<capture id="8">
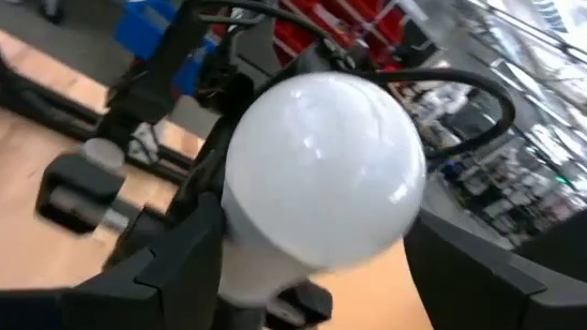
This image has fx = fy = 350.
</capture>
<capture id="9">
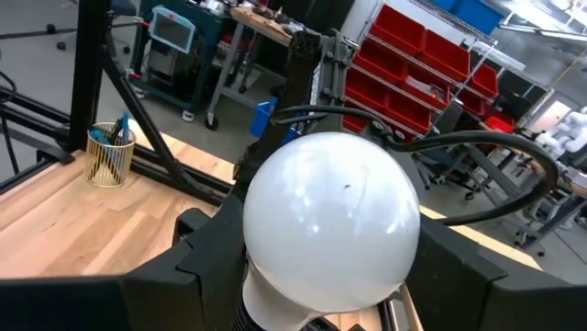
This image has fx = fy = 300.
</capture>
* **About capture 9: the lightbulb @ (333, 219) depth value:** 0.081 meters
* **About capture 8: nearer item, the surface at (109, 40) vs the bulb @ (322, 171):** the bulb @ (322, 171)
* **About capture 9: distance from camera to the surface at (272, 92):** 3.030 meters
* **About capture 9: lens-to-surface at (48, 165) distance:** 0.559 meters
